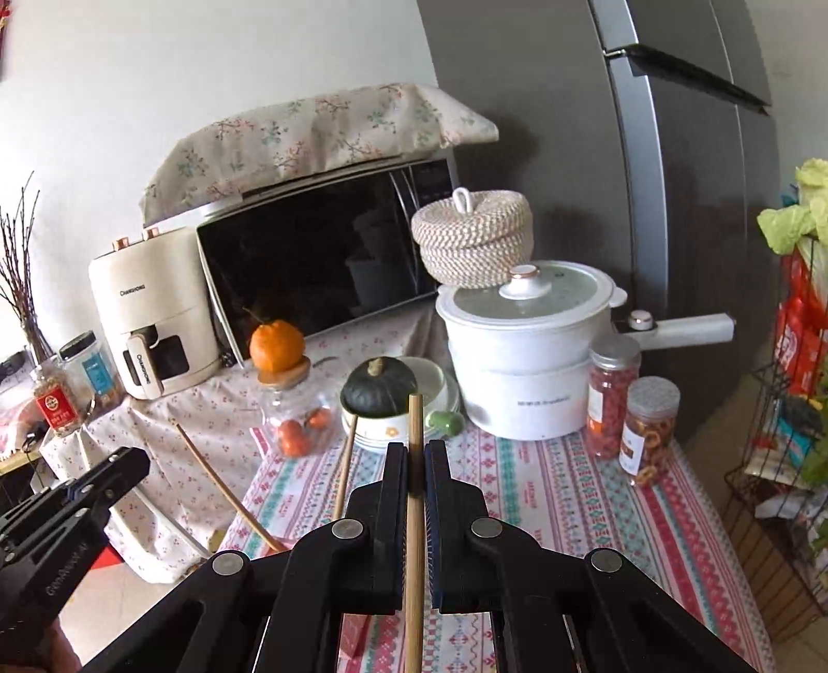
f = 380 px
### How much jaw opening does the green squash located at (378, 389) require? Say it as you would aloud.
one hundred four millimetres

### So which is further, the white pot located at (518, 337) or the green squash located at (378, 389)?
the green squash

